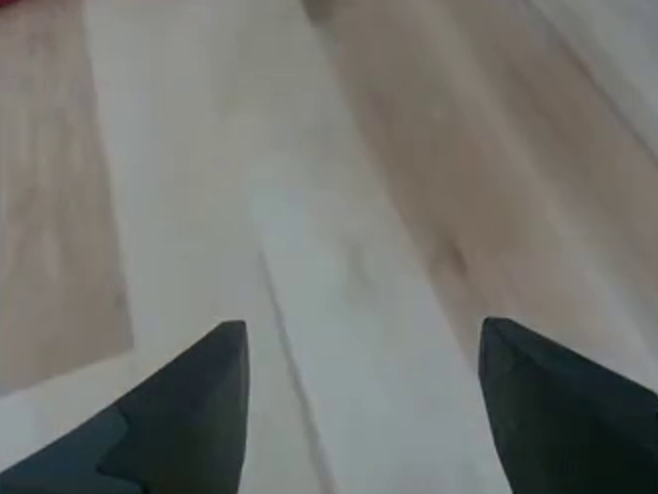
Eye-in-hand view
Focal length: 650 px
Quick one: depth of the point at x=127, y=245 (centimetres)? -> About 20.8 centimetres.
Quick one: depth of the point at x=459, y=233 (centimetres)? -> About 19.2 centimetres.
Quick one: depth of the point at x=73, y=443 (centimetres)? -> About 6.5 centimetres.
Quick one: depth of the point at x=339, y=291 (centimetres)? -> About 18.9 centimetres.
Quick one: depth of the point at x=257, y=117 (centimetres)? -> About 22.7 centimetres.
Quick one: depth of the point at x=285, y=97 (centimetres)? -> About 23.0 centimetres.
